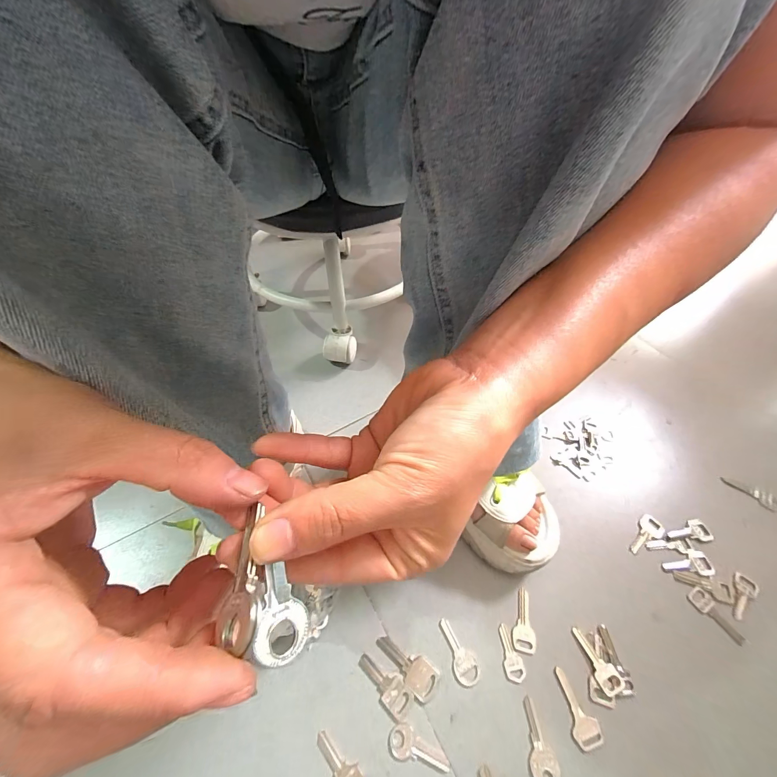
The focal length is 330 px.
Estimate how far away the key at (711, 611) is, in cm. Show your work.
Opposite edges: (690, 589), (744, 643)
Actual size ≈ 7.5 cm
Size in the image = √((744 − 690)² + (643 − 589)²) = 76 px
Distance from the camera = focal length × actual size ÷ size in the image = 330 × 7.5 ÷ 76 = 32.6 cm
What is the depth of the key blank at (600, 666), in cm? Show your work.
Opposite edges: (581, 629), (614, 699)
Actual size ≈ 7.2 cm
Size in the image = √((614 − 581)² + (699 − 629)²) = 77 px
Distance from the camera = focal length × actual size ÷ size in the image = 330 × 7.2 ÷ 77 = 30.9 cm
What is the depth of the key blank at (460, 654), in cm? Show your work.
Opposite edges: (445, 618), (465, 688)
Actual size ≈ 6.8 cm
Size in the image = √((465 − 445)² + (688 − 618)²) = 73 px
Distance from the camera = focal length × actual size ÷ size in the image = 330 × 6.8 ÷ 73 = 30.7 cm
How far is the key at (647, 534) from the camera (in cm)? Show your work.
Opposite edges: (648, 514), (635, 554)
Actual size ≈ 4.8 cm
Size in the image = √((648 − 635)² + (554 − 514)²) = 42 px
Distance from the camera = focal length × actual size ÷ size in the image = 330 × 4.8 ÷ 42 = 37.7 cm
